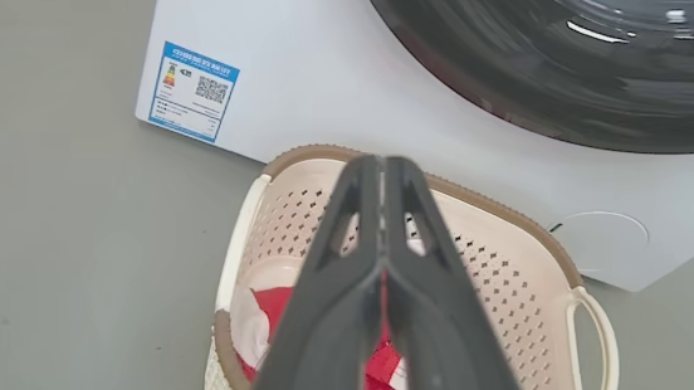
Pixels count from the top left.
### depth from camera for the basket near (x=524, y=273)
Use inches.
Roughly 22.3 inches.

### Please give distance of the basket near (x=524, y=273) from the spot at pixel (x=296, y=190). Use inches.
Roughly 8.7 inches.

### What's the depth of the spot at pixel (x=63, y=181) in this frame? Use inches.
Roughly 22.2 inches.

### What's the range from the camera to the spot at pixel (x=443, y=91)? Use inches.
Roughly 20.2 inches.

### What's the range from the camera to the spot at pixel (x=543, y=267)? Use inches.
Roughly 21.9 inches.

### Is the spot at pixel (x=296, y=190) less than 28 inches out from the lens?
Yes.

### From where the camera is, is the spot at pixel (x=546, y=206) the more distant one compared to the spot at pixel (x=563, y=297)?
Yes.

